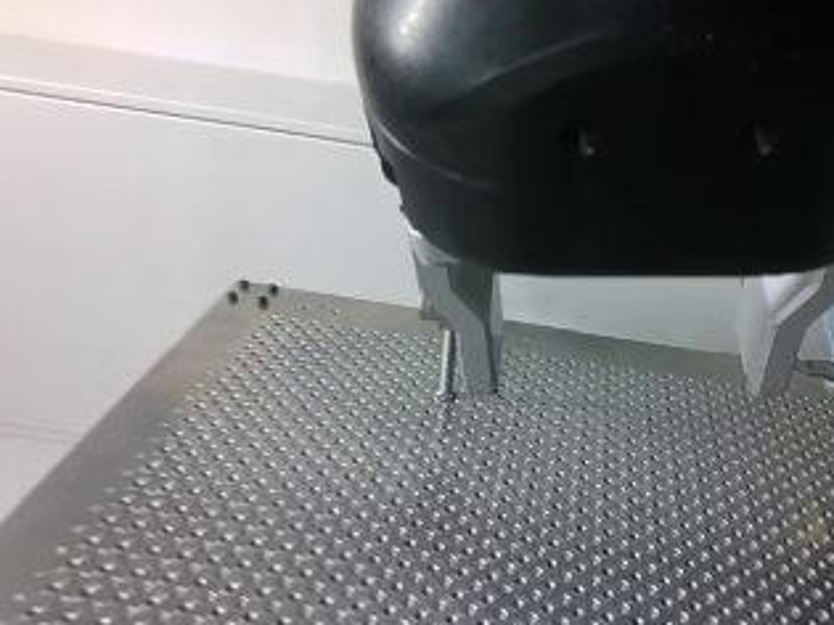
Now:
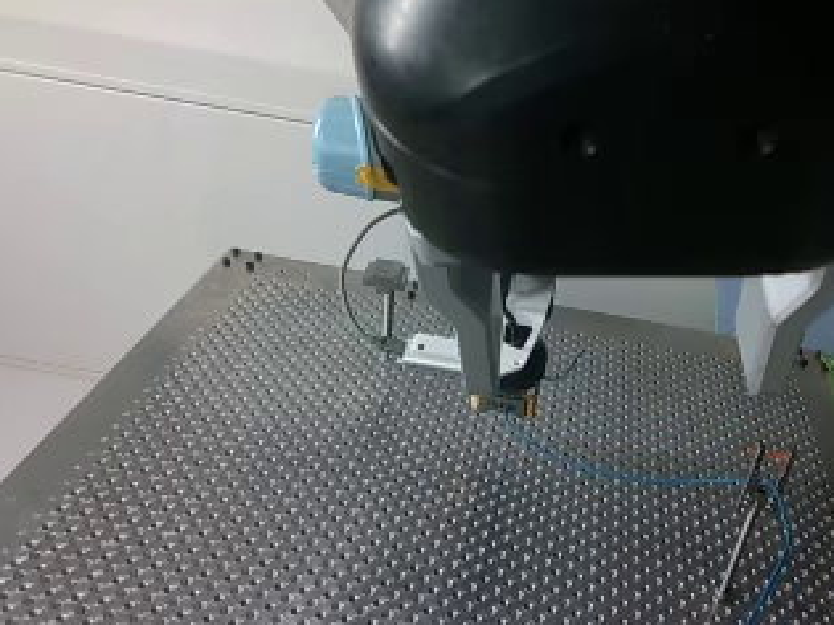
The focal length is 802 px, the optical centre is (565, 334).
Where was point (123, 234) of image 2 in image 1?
[111, 274]
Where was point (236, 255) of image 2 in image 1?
[245, 288]
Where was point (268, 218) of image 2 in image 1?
[280, 252]
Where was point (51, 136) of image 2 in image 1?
[28, 162]
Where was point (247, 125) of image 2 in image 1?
[256, 144]
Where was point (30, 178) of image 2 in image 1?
[4, 212]
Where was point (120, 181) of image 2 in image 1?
[108, 213]
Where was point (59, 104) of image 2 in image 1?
[37, 124]
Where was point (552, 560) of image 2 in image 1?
out of view
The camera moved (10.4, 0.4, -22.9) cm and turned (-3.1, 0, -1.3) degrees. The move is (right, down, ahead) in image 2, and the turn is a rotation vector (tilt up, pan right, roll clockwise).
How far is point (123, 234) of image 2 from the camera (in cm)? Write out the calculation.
Match in image 1: (111, 274)
Lens distortion: small
With the camera's turn undone = (111, 274) rotated by (3.1, 0, 1.3) degrees = (110, 220)
Parallax in y = 220 − 234 = -14 px
Pixels from centre = 220 − 334 = -114 px
Depth = (focal length × move down − pixels from centre × move ahead) ÷ parallax = (802 × 0.4 − (-114) × (-22.9)) ÷ (-14) = (320.8 − 2610.6) ÷ (-14) = -2289.8 ÷ (-14) = 163.6 cm
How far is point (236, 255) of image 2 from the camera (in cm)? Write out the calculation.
Match in image 1: (245, 288)
Lens distortion: small
With the camera's turn undone = (245, 288) rotated by (3.1, 0, 1.3) degrees = (245, 237)
Parallax in y = 237 − 255 = -18 px
Pixels from centre = 237 − 334 = -97 px
Depth = (focal length × move down − pixels from centre × move ahead) ÷ parallax = (802 × 0.4 − (-97) × (-22.9)) ÷ (-18) = (320.8 − 2221.3) ÷ (-18) = -1900.5 ÷ (-18) = 105.6 cm
